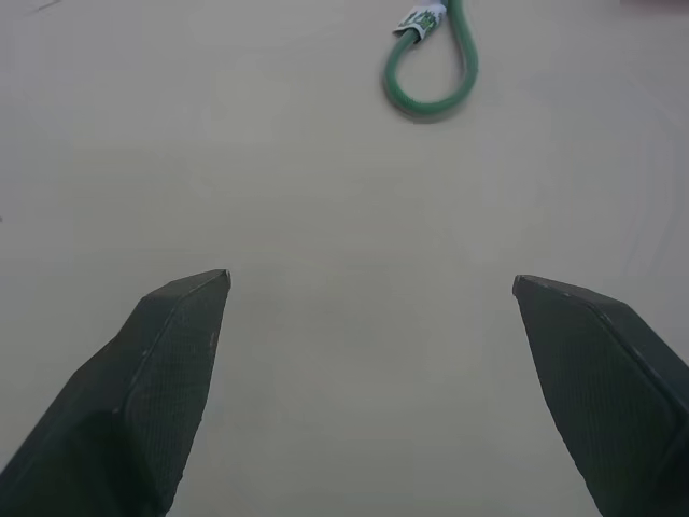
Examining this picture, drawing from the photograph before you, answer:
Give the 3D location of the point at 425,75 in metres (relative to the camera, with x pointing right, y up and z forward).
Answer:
(0.036, 0.081, 0.185)

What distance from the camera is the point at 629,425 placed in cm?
6.2

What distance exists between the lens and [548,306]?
3.34 inches

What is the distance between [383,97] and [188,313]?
0.143 metres

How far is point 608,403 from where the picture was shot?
0.067 metres

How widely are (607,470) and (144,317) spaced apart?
0.078 metres

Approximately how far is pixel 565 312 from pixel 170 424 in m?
0.072

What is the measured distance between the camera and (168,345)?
6.7 centimetres

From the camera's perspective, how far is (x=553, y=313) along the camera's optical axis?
8.3 centimetres

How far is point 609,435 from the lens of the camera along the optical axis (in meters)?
0.066

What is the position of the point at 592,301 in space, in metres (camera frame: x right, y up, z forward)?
(0.043, -0.007, 0.074)

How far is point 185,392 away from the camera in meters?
0.072

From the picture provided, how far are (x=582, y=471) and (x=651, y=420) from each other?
2.0 cm

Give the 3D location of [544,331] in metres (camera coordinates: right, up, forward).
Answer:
(0.041, -0.015, 0.087)

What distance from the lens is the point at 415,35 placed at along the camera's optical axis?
19.2 centimetres

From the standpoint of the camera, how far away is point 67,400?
57 mm
